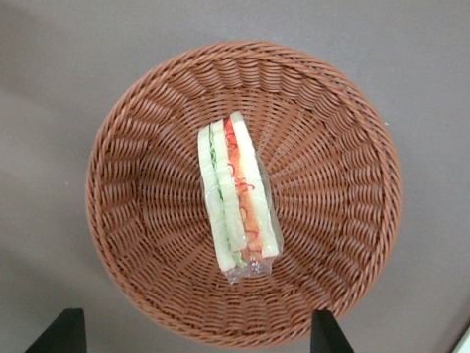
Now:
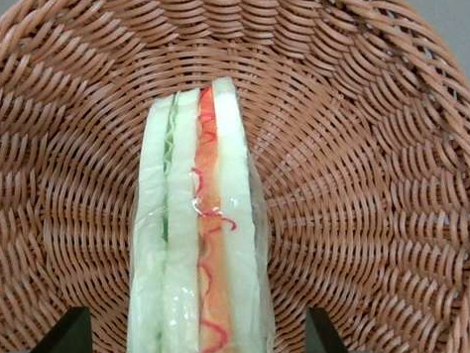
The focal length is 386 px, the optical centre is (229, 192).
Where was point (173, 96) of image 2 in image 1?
[209, 126]
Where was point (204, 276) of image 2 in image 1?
[243, 211]
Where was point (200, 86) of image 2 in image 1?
[223, 117]
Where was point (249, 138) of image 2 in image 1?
[254, 142]
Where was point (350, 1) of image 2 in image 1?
[294, 66]
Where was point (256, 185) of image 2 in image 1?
[262, 167]
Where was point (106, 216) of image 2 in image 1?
[179, 200]
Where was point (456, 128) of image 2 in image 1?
[361, 121]
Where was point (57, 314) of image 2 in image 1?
[158, 263]
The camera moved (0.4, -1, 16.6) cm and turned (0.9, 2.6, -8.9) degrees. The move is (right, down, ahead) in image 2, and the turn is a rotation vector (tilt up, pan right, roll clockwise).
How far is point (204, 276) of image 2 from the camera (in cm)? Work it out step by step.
Same point in image 1: (243, 211)
Lens distortion: small
Corrected for the turn = (243, 211) rotated by (-0.9, -2.6, 8.9) degrees = (222, 218)
Shift in y = 218 - 276 = -58 px
Pixels from centre = 218 - 192 = 26 px
Depth = (focal length * move down - pixels from centre * move ahead) / shift = (386 * (-1) - 26 * 16.6) / (-58) = (-386 - 431.6) / (-58) = -817.6 / (-58) = 14.1 cm
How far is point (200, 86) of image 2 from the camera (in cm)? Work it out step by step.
Same point in image 1: (223, 117)
Lens distortion: small
Corrected for the turn = (223, 117) rotated by (-0.9, -2.6, 8.9) degrees = (217, 122)
Shift in y = 122 - 86 = 36 px
Pixels from centre = 122 - 192 = -70 px
Depth = (focal length * move down - pixels from centre * move ahead) / shift = (386 * (-1) - (-70) * 16.6) / 36 = (-386 - (-1162)) / 36 = 776 / 36 = 21.6 cm
